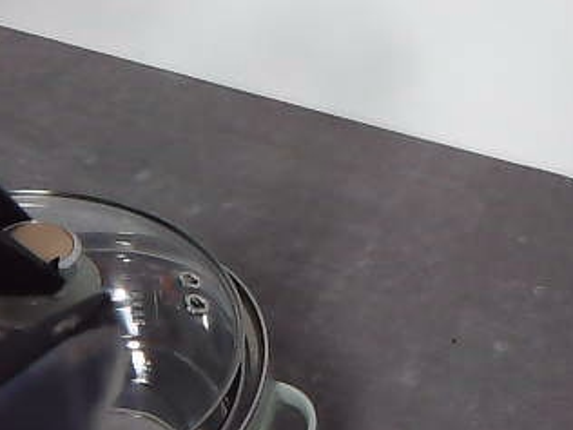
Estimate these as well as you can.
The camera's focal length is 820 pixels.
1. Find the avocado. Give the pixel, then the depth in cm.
I can't spot any avocado.
